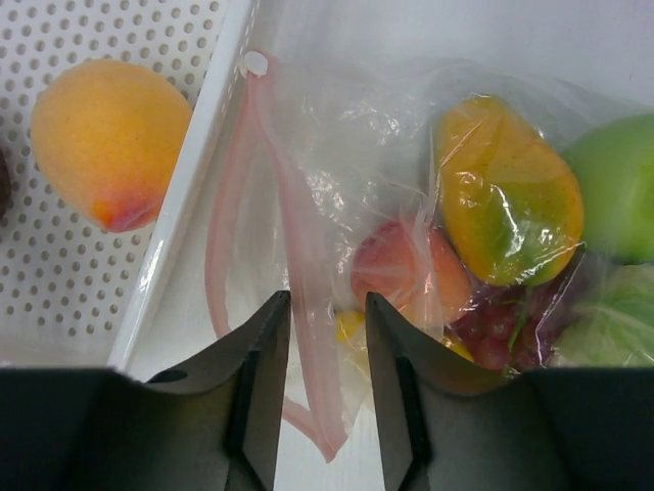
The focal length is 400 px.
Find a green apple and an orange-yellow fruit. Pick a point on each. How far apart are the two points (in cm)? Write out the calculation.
Green apple: at (611, 159), depth ≈ 19.1 cm
Orange-yellow fruit: at (109, 122), depth ≈ 17.4 cm
Gap across the image ≈ 23.3 cm
Depth gap = 19.1 - 17.4 = 1.7 cm
Distance = sqrt(gap across the image^2 + depth gap^2) = sqrt(23.3^2 + 1.7^2) = 23.4 cm
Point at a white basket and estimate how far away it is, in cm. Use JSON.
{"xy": [68, 275], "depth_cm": 25.6}
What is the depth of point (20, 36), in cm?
24.8
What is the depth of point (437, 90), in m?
0.254
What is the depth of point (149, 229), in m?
0.255
